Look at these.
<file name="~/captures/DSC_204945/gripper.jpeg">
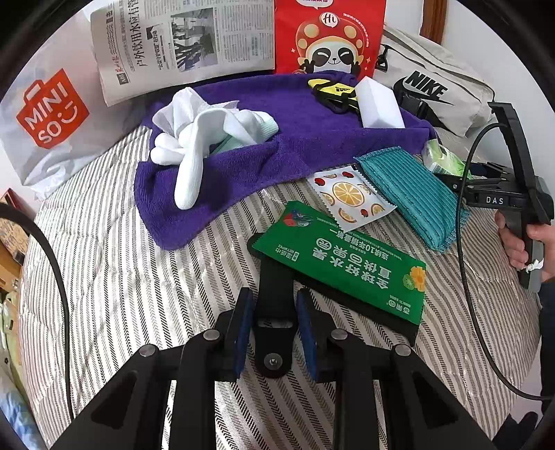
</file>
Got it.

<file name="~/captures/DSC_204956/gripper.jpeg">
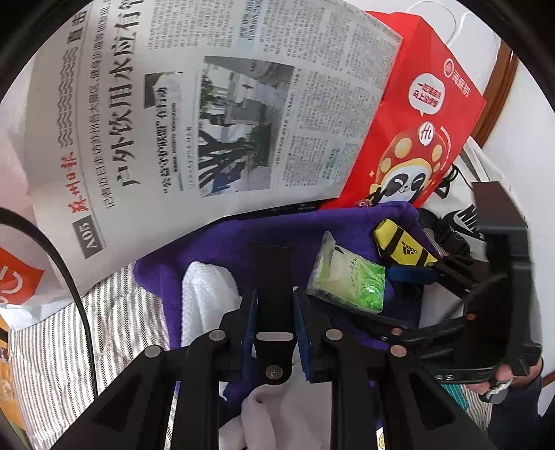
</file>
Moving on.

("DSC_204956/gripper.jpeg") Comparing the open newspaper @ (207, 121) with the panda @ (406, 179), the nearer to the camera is the open newspaper.
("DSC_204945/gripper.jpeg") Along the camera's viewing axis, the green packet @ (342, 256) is 138 mm out.
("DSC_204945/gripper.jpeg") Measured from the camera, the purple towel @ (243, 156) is 144 mm away.
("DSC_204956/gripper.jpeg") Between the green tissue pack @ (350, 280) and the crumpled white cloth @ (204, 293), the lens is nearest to the crumpled white cloth.
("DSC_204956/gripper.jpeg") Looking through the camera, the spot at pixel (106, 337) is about 128 mm away.
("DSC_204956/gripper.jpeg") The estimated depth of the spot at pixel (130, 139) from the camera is 96 mm.
